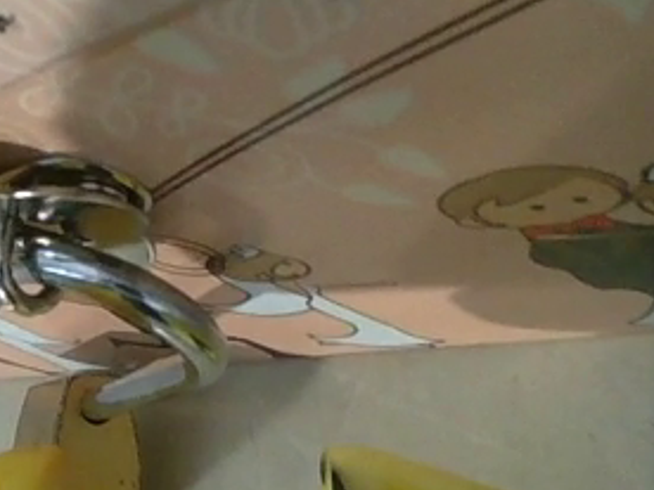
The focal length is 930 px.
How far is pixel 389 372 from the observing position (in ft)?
0.40

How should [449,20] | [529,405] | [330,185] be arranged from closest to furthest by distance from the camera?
[449,20] → [330,185] → [529,405]

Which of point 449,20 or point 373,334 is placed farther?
point 373,334

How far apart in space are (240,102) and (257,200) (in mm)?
16

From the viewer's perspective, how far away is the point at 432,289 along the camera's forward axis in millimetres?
101

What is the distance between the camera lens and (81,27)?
0.06m

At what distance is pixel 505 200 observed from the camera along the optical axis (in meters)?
0.08

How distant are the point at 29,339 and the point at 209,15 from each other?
99 mm

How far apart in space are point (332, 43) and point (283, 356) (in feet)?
0.24

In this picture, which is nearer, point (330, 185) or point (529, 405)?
point (330, 185)

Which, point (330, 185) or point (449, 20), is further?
point (330, 185)

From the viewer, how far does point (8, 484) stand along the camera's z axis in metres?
0.08

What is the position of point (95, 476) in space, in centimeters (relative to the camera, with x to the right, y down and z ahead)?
(-3.1, 3.1, 12.4)

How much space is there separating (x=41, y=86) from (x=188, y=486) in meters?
0.08

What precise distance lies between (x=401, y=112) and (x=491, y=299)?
0.04 metres

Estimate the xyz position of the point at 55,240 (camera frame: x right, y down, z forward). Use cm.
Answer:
(-2.5, 0.0, 8.2)

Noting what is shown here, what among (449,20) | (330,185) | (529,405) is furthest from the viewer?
(529,405)

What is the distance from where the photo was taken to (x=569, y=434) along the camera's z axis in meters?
0.10

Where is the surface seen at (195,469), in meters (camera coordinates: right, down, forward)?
(-0.019, 0.032, 0.137)

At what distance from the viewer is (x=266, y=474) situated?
12.9cm

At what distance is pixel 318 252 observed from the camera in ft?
0.31

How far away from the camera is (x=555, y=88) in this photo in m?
0.07
